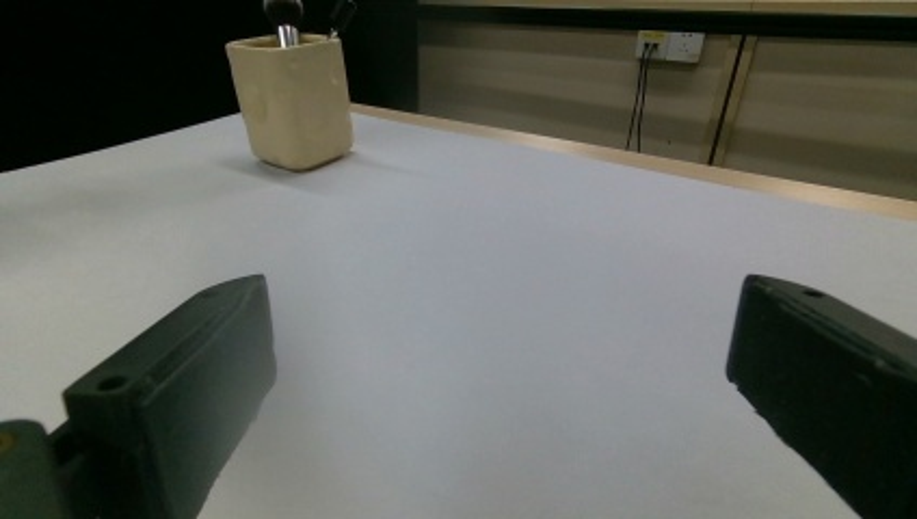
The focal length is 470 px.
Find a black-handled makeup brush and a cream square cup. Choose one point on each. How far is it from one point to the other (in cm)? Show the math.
Black-handled makeup brush: at (288, 29), depth ~ 41.4 cm
Cream square cup: at (288, 81), depth ~ 39.4 cm
Offset in the image plane ~ 5.5 cm
Depth offset = 41.4 - 39.4 = 2.0 cm
Straight-line distance = sqrt(offset in the image plane**2 + depth offset**2) = sqrt(5.5**2 + 2.0**2) = 5.9 cm
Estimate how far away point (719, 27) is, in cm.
91.1
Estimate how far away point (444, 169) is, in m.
0.433
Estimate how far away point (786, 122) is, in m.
1.249
